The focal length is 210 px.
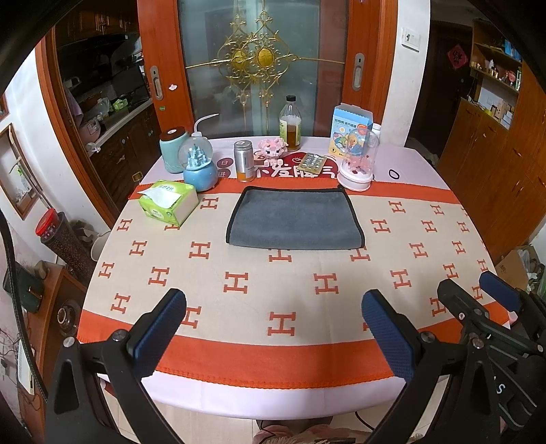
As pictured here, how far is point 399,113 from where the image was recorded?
0.671 m

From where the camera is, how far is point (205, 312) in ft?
1.157

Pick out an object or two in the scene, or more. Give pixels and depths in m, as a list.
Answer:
- grey towel (295, 219): 0.485 m
- silver can (244, 161): 0.539 m
- blister pack (312, 162): 0.645 m
- snow globe (200, 167): 0.519 m
- pink toy (271, 147): 0.600 m
- patterned tablecloth (239, 283): 0.391 m

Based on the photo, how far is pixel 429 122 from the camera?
2.176 metres

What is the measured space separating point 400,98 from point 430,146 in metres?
2.605

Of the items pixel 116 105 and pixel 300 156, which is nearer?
pixel 300 156

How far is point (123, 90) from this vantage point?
1397mm

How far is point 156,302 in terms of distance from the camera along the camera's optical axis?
360 mm

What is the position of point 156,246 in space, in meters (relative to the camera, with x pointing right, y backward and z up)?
(-0.275, -0.447, -0.036)

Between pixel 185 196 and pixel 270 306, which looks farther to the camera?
pixel 185 196

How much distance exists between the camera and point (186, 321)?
0.339m

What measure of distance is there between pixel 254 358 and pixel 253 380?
0.039m

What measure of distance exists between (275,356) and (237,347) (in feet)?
0.215

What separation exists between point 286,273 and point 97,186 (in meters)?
1.331

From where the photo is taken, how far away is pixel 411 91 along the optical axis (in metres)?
0.582

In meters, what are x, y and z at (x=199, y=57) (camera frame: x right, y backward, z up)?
(-0.275, -0.553, 0.654)

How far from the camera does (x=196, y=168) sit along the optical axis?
518mm

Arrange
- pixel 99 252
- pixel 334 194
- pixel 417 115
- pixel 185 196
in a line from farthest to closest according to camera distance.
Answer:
pixel 417 115, pixel 99 252, pixel 334 194, pixel 185 196
